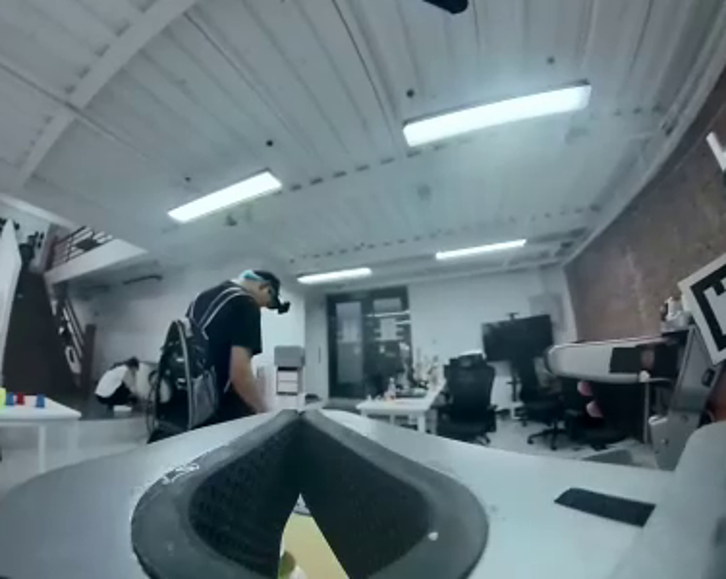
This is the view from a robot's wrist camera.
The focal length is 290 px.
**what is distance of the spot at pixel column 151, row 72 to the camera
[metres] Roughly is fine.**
It's roughly 1.21 metres from the lens.

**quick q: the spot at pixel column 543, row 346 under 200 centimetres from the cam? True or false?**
False

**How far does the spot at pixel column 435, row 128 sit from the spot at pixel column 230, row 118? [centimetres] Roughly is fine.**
Best guess: 143 centimetres.

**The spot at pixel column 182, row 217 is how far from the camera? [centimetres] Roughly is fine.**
227 centimetres from the camera.

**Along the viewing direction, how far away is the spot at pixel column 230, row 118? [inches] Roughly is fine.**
Roughly 70 inches from the viewpoint.

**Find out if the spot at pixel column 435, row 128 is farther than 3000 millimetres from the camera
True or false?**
False

